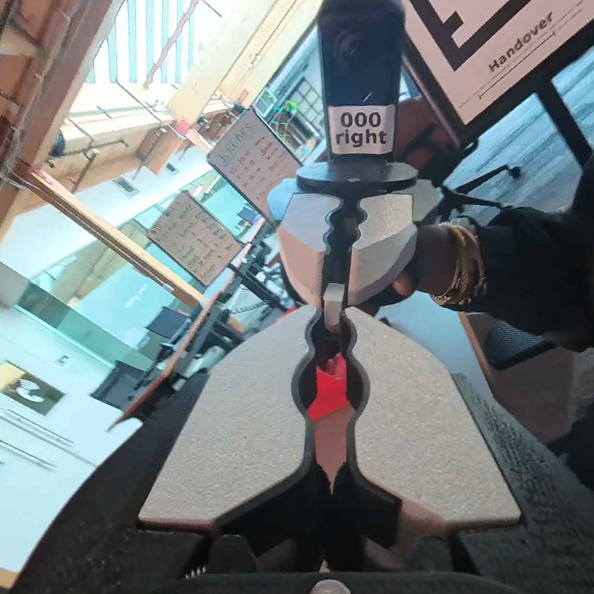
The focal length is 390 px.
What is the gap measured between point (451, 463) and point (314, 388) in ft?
0.144

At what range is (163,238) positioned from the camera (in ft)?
5.505

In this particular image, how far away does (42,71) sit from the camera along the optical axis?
13.167 ft

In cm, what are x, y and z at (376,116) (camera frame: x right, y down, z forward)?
(4.9, -10.4, 23.6)

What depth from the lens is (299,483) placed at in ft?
0.218

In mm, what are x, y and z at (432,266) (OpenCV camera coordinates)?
(99, -21, 275)

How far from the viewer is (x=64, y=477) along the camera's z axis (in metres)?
4.522

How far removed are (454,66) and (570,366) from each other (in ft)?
1.380

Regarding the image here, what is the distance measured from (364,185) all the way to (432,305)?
14.35 inches

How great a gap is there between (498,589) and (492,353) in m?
0.467

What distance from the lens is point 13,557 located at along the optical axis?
3.768 metres

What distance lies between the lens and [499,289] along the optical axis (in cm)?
29.4

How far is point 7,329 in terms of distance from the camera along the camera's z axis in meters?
5.382

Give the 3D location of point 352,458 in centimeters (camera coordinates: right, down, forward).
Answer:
(1.1, 3.1, 7.0)

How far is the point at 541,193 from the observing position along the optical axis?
187.6cm

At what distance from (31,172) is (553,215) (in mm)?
5444

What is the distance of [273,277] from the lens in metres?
4.908
